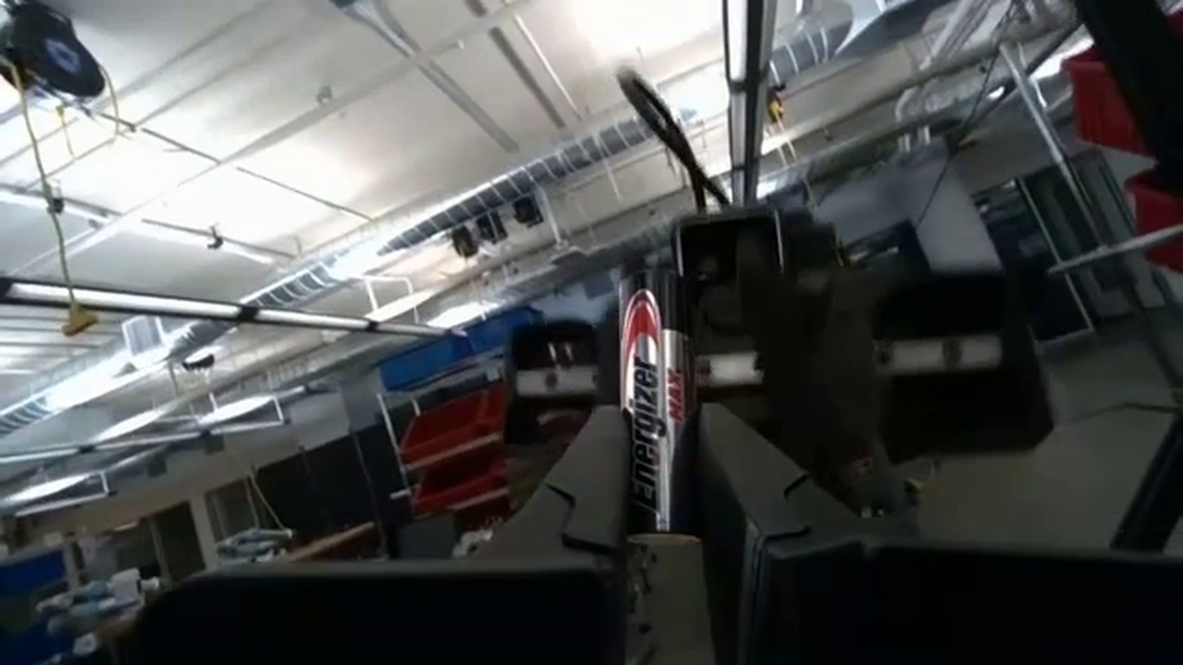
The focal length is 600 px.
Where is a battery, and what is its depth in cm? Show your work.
Location: (658, 399)
Edge pixels: (621, 400), (695, 400)
Size in the image = 695 - 621 = 74 px
Physical size ≈ 1.3 cm
Distance from the camera = focal length · physical size / size in the image = 600 · 1.3 / 74 = 10.5 cm
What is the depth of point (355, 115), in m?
3.203
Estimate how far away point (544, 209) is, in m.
4.601
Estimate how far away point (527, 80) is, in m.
3.405
